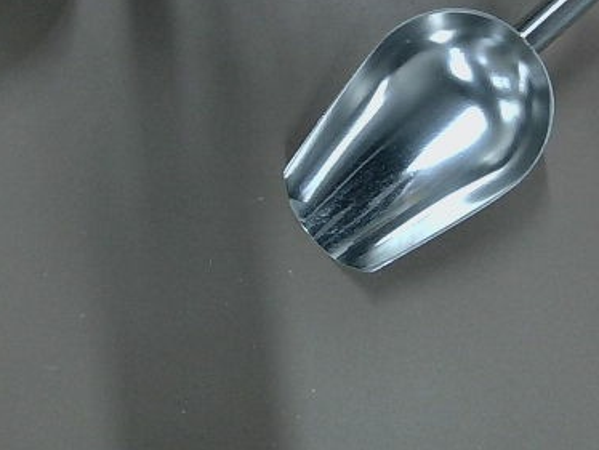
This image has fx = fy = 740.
Input: How far into the scene is point x=183, y=233, counting from the camera?
Output: ~40.7 centimetres
Input: How far away from the viewer does point x=77, y=186 sit?
Output: ~41.3 centimetres
Input: Find the metal scoop. Give the pixel, then the depth in centimeters. It may not be in the frame, in which case answer 'NOT_FOUND'.
Output: x=423, y=138, 36.8 centimetres
